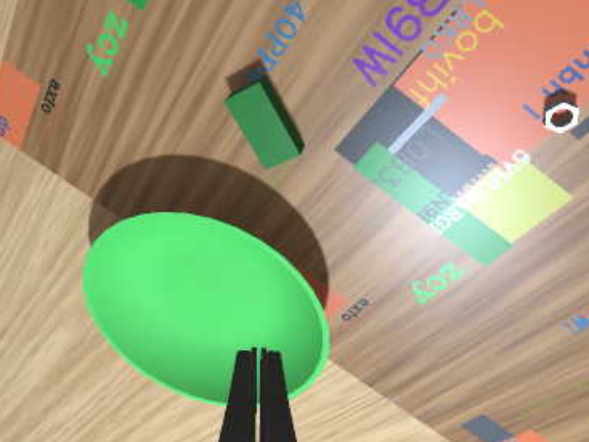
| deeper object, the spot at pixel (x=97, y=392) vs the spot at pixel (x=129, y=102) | spot at pixel (x=97, y=392) |
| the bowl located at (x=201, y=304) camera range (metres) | 0.269 |
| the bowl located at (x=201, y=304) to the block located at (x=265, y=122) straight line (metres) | 0.117 |
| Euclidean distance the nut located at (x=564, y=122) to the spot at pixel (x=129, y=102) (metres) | 0.170 |
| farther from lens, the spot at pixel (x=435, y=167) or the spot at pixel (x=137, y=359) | spot at pixel (x=137, y=359) |
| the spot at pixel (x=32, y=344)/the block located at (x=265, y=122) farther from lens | spot at pixel (x=32, y=344) |
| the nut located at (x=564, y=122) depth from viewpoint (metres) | 0.183 |
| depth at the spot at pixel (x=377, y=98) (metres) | 0.193 |
